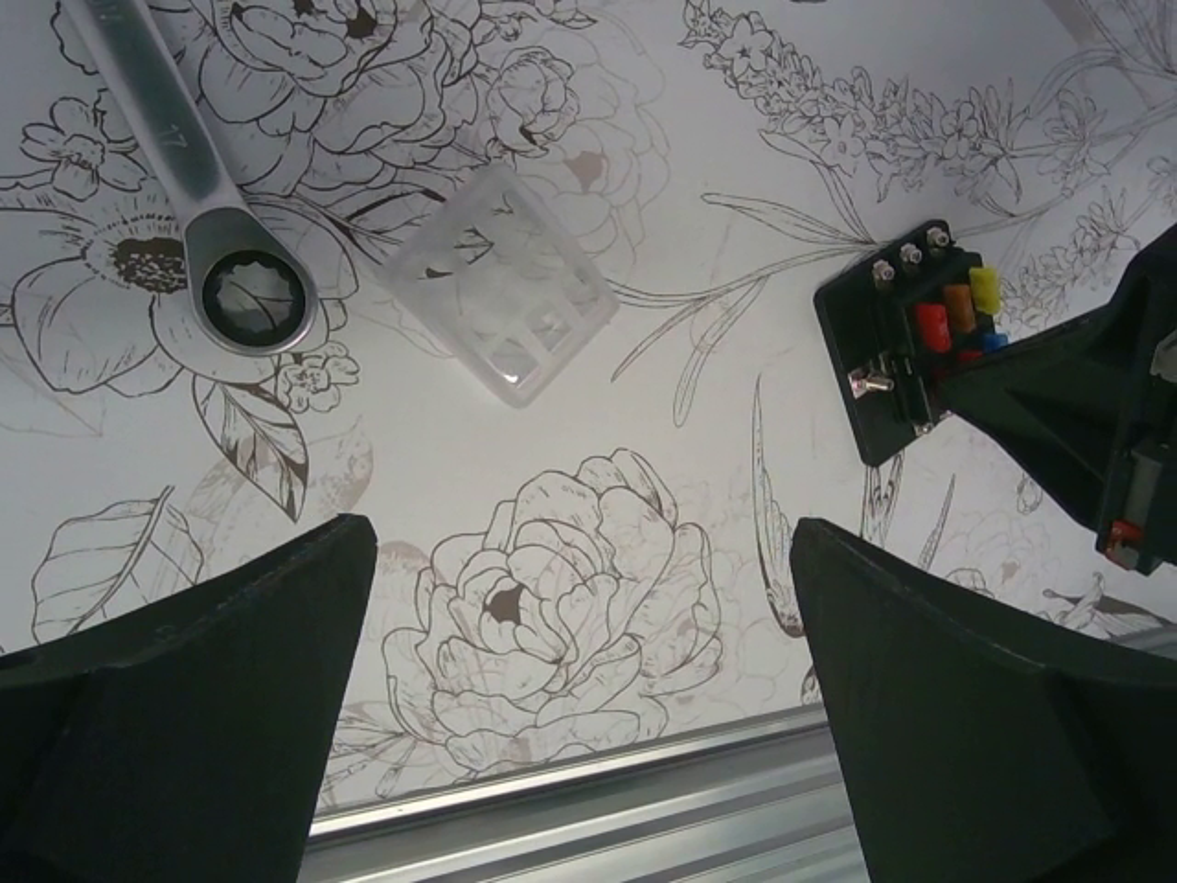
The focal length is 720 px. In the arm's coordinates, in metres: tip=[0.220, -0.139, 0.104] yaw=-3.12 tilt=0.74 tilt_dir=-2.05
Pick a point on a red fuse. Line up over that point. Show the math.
Red fuse: pixel (929, 313)
Spot straight below the gripper: (449, 430)
Gap right in the image ≈ 0.182 m
Gap up in the image ≈ 0.035 m
Image right, in the arm's axes = (cos(yaw), sin(yaw)) = (cos(-3.12), sin(-3.12)) = (-1.000, -0.022)
Image up, in the arm's axes = (-sin(yaw), cos(yaw)) = (0.022, -1.000)
Move = gap right × image right + gap up × image up = 0.182 × (-1.000, -0.022) + 0.035 × (0.022, -1.000) = (-0.181, -0.039) m
Target = tip + move = (0.220, -0.139) + (-0.181, -0.039) = (0.039, -0.178) m
Length of the move = √((-0.181)² + (-0.039)²) = 0.185 m
Already lined up (within 0.02 m)? 0.185 ≥ 0.02, so no
